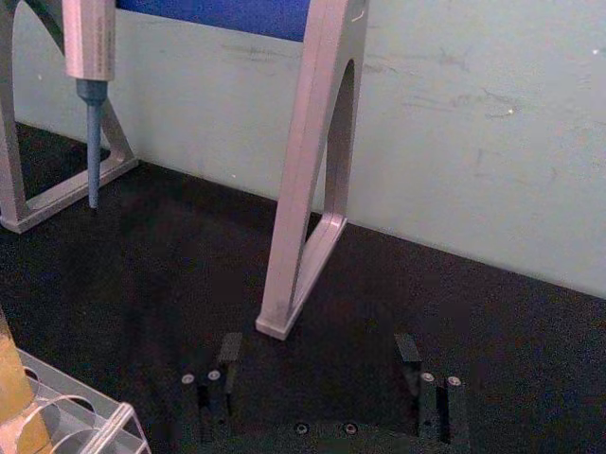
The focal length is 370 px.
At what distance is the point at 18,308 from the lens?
0.292m

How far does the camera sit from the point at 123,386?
0.251 metres

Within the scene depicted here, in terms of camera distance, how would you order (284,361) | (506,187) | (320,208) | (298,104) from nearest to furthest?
(298,104)
(284,361)
(506,187)
(320,208)

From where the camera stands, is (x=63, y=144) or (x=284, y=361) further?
(x=63, y=144)

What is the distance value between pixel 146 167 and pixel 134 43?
0.144 m

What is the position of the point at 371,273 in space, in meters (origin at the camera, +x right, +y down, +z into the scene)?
(0.067, 0.045, 0.355)

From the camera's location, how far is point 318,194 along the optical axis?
42.3cm

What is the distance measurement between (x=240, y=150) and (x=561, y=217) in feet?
1.084

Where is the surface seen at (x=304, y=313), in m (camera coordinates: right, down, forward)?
(0.003, 0.072, 0.312)

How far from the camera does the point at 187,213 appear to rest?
1.333ft

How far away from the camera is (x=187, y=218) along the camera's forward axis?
0.399 m

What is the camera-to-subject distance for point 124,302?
1.006 ft

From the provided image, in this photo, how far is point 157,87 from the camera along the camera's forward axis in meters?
0.423

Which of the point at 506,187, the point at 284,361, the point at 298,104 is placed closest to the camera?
the point at 298,104

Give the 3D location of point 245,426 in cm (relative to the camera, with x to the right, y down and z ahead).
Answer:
(-3.6, 12.9, 23.9)

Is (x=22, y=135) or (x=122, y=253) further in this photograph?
(x=22, y=135)

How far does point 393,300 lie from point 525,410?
0.401ft

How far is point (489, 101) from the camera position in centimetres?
30.8

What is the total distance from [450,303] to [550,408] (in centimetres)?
10.3

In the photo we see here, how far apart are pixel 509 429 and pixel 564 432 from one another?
38 millimetres

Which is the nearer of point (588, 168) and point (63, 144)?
point (588, 168)

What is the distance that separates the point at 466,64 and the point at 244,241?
252mm

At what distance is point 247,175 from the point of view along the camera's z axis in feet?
1.462
